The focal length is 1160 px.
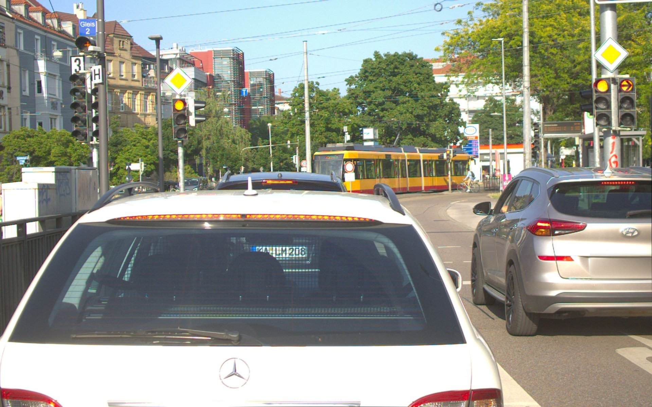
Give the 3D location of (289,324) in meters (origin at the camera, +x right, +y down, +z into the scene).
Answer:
(-0.10, 0.37, 3.47)

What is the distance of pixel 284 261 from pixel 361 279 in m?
0.33

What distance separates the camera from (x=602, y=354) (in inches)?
403

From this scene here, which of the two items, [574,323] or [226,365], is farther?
[574,323]

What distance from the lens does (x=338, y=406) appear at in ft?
10.8

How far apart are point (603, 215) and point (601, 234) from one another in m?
0.19

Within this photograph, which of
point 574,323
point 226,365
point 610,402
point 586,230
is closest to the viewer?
point 226,365

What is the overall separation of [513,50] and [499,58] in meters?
1.06

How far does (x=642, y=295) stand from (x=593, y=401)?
250cm

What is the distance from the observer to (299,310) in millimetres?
3434

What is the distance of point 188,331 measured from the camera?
10.7 feet

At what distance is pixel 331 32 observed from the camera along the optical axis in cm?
5815

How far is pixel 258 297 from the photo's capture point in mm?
3619

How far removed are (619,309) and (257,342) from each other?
7.56 meters

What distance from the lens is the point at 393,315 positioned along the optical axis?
377 cm

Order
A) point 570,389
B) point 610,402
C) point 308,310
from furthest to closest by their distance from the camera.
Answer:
point 570,389 → point 610,402 → point 308,310

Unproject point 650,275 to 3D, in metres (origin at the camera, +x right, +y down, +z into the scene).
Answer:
(2.96, 0.69, 10.54)

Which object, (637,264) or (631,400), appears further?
(637,264)

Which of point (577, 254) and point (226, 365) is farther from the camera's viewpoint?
point (577, 254)

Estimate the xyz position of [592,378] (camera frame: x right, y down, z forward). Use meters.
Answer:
(2.10, 1.39, 9.11)

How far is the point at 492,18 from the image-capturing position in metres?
68.9

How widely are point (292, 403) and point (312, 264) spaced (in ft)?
1.44

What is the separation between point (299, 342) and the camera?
3.45 m
